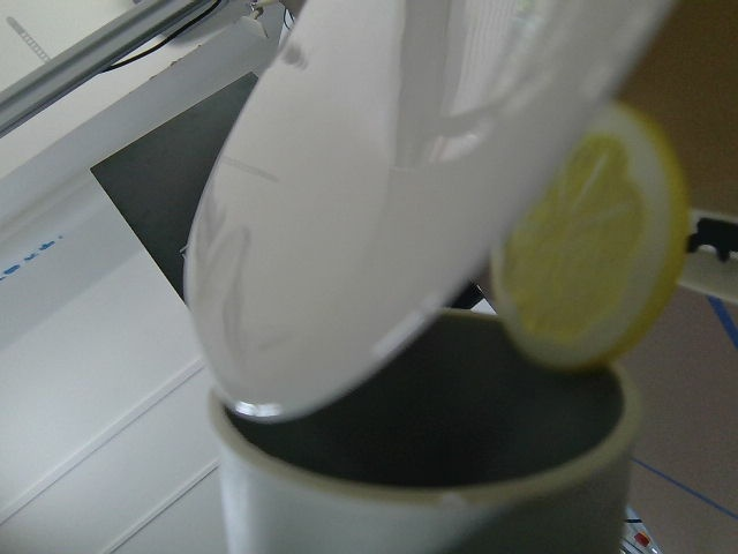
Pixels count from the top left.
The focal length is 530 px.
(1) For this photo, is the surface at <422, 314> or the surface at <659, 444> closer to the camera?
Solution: surface at <422, 314>
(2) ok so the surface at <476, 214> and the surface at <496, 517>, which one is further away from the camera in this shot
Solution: surface at <476, 214>
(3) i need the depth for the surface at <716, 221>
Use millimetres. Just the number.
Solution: 131
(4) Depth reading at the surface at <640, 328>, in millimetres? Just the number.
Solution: 122
